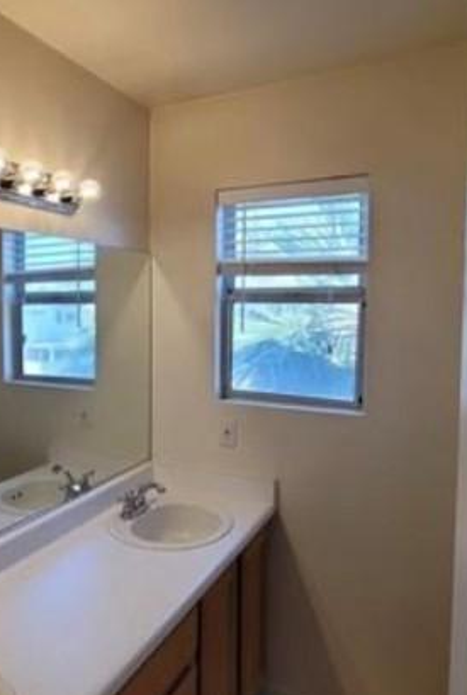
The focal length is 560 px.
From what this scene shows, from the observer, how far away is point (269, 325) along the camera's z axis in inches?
92.2

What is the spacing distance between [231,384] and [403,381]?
0.69 m

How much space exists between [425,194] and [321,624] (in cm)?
168

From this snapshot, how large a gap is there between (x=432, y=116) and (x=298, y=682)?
222cm

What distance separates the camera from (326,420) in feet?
7.28

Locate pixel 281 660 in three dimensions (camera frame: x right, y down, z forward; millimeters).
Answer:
(177, 1261, 2402)

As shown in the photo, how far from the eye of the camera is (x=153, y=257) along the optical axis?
95.7 inches

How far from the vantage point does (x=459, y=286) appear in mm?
1984

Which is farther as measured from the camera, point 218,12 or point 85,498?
point 85,498

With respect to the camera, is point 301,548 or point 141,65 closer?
point 141,65

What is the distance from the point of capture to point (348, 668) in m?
2.31

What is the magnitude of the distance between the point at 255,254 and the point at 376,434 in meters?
0.84

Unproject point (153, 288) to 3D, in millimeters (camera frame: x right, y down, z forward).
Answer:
(-362, -271, 2442)

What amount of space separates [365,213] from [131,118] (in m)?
1.03

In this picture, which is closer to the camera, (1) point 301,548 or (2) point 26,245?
(2) point 26,245

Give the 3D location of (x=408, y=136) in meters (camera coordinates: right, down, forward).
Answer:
(0.60, -0.75, 2.00)

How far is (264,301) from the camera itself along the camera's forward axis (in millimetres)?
2314

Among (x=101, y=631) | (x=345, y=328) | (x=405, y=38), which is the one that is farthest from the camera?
(x=345, y=328)

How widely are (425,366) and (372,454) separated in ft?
1.25

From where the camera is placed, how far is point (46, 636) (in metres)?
1.36

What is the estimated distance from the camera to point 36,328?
196 centimetres

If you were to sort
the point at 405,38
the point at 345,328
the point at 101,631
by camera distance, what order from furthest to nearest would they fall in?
the point at 345,328, the point at 405,38, the point at 101,631

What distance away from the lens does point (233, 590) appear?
6.55 feet
